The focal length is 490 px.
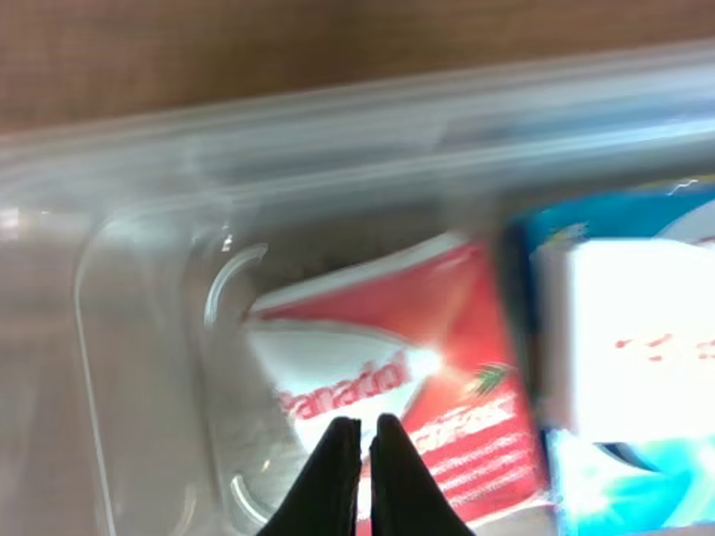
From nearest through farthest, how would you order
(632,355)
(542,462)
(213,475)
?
(632,355), (542,462), (213,475)

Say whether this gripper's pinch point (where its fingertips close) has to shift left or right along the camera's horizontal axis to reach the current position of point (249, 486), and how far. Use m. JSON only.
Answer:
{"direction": "left", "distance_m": 0.036}

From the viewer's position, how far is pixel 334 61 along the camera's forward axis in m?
0.17

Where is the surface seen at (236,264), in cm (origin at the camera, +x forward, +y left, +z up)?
(16.6, 4.2, 0.1)

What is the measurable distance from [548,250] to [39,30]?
0.18 m

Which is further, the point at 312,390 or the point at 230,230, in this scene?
the point at 230,230

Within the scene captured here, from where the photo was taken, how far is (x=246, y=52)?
165 mm

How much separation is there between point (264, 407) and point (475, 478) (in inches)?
2.89

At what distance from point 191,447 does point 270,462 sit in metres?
0.03

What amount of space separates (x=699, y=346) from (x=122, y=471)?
0.18 meters

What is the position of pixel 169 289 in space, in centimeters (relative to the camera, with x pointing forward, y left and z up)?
(16.5, 6.4, -0.7)

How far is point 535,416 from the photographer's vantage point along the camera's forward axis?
0.483ft

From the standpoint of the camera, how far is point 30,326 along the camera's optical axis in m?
0.16

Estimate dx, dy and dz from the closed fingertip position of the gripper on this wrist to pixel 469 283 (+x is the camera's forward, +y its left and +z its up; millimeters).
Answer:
(46, -34, 29)

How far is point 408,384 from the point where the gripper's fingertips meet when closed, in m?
0.04

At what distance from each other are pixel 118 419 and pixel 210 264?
2.44 inches

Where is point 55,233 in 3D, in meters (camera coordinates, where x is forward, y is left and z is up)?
(0.162, 0.102, 0.012)

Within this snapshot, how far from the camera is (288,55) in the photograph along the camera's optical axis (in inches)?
6.55

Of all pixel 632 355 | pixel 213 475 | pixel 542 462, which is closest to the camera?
pixel 632 355

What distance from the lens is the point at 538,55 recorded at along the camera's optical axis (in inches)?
6.81

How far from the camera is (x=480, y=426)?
13.7cm

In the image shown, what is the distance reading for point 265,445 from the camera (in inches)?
6.59

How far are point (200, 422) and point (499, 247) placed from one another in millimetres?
121

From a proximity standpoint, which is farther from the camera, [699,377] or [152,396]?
[152,396]

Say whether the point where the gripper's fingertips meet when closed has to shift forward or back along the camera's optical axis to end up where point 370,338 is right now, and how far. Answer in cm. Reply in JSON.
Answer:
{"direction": "forward", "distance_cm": 4.0}

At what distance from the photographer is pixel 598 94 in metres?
0.17
